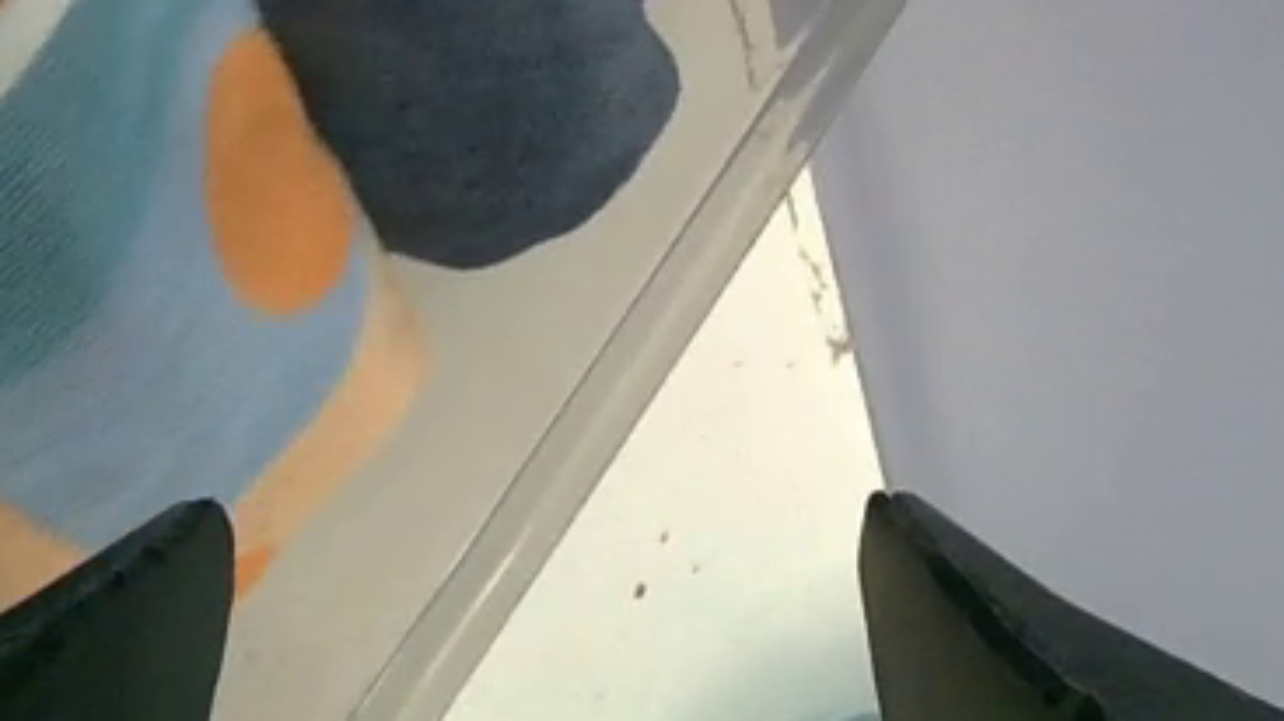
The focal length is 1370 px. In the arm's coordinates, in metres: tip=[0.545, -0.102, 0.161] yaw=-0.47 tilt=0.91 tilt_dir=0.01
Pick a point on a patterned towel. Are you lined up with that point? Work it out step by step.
Patterned towel: at (29, 278)
Going straight down, the gripper lands at: (170, 309)
Gap right in the picture ≈ -0.018 m
Gap up in the picture ≈ 0.012 m
Picture right, in the arm's axes = (cos(yaw), sin(yaw)) = (cos(-0.47), sin(-0.47)) = (0.892, -0.453)
Picture up, in the arm's axes = (-sin(yaw), cos(yaw)) = (0.453, 0.892)
Move = gap right · picture right + gap up · picture up = -0.018 · (0.892, -0.453) + 0.012 · (0.453, 0.892) = (-0.011, 0.019) m
Goal = tip + move = (0.545, -0.102) + (-0.011, 0.019) = (0.534, -0.083) m
Distance to move = √((-0.011)² + 0.019²) = 0.022 m
Lined up (within 0.02 m)? 0.022 ≥ 0.02, so no
